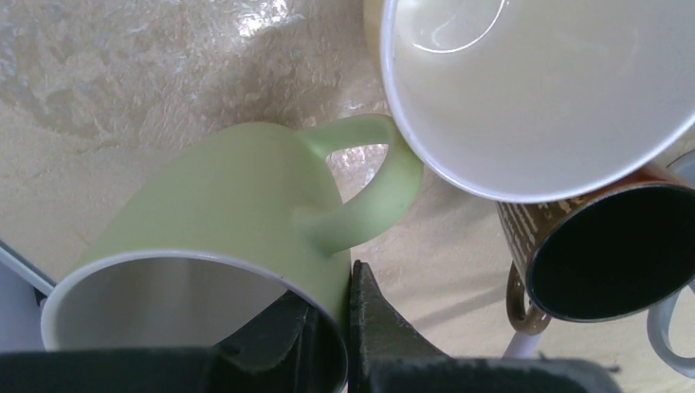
Operator: If I'm looking through this camera, how far away is pixel (671, 214)?
Robot: 14.7 centimetres
Operator: How far into the scene is pixel (237, 377), counting from the camera?
Robot: 4.1 centimetres
Operator: Work out which of pixel (340, 33) and pixel (253, 168) is closer to the camera.
Robot: Pixel (253, 168)
Operator: Tell me if pixel (7, 295) is beyond 10 centimetres from the camera. Write 1 for yes and 0 for no.
Robot: 1
Operator: Camera-to-pixel (290, 244) range?
Robot: 10.4 centimetres
